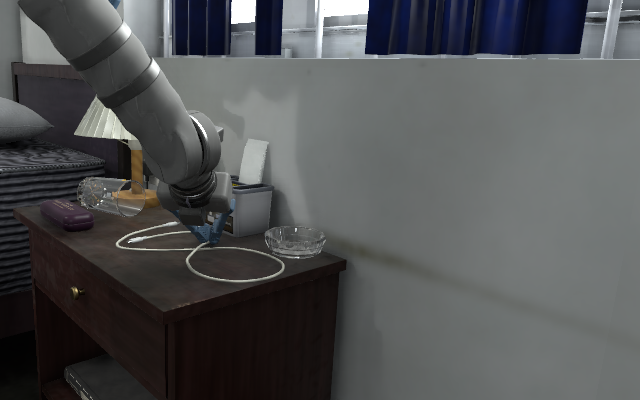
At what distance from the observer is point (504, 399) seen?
669 millimetres

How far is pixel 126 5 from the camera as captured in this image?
1.306 meters

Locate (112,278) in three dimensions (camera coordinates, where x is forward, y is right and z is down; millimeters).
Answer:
(697, -282, 107)

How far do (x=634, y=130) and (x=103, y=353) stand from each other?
112.7 cm

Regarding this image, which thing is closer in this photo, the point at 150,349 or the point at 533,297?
the point at 533,297

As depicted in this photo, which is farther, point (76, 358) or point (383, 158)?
point (76, 358)

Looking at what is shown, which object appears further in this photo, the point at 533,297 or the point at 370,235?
the point at 370,235

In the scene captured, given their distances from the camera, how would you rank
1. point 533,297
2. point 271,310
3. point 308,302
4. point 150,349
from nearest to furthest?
point 533,297
point 150,349
point 271,310
point 308,302

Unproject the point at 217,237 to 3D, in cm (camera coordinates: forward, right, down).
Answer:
(84.9, -17.0, 6.2)

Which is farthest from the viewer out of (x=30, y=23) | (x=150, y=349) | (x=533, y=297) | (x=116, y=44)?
(x=30, y=23)

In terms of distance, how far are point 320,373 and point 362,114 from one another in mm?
430

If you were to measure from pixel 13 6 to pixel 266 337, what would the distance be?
177.3cm

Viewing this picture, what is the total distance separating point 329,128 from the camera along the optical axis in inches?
33.01

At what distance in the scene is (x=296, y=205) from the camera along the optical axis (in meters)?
0.917

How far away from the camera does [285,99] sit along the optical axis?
0.907 m

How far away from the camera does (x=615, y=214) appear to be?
0.552 metres

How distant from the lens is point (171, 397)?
65.8 centimetres

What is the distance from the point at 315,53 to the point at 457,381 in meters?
0.587

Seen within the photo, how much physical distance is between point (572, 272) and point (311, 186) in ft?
1.433

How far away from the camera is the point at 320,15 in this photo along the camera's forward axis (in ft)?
2.949

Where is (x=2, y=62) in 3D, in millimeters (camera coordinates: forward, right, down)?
(1874, -1161, -503)

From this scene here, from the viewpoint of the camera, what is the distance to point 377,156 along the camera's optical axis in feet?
2.540

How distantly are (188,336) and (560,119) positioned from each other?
0.517m
